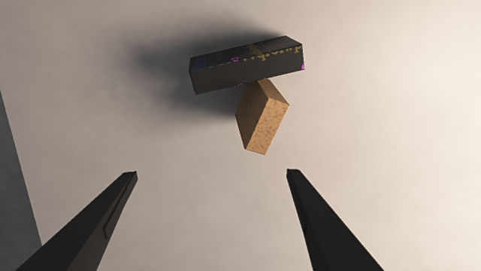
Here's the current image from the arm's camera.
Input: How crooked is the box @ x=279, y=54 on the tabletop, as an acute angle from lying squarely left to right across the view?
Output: 12 deg
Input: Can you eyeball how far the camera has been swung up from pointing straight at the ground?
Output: 27 deg
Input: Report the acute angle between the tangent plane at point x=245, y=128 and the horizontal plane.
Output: 90 deg
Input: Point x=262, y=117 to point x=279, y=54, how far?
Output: 0.046 meters
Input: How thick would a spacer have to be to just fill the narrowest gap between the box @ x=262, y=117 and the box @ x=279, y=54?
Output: 0.006 meters
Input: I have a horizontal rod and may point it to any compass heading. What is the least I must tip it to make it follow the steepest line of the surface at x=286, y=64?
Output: 0 deg
